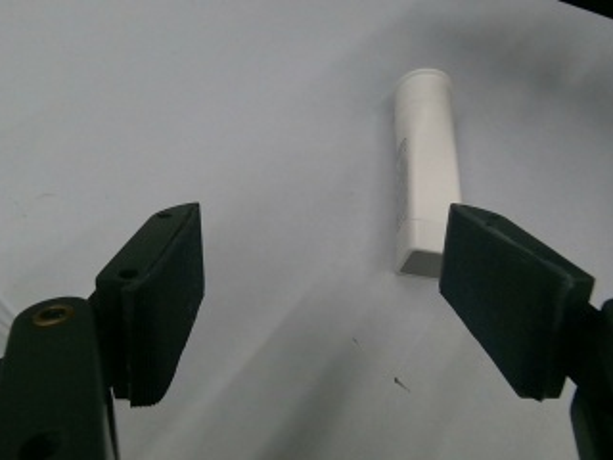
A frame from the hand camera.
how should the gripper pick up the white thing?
center the open fingers over it and close them gently across its narrow sides near the middle.
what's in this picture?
a slim white object lies on a pale, slightly marked surface, with two dark gripper fingers reaching in from the left and right.
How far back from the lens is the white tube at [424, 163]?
157 millimetres.
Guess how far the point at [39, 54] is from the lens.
202 millimetres.
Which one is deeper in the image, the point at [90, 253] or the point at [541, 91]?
The point at [541, 91].
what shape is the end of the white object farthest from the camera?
it's round.
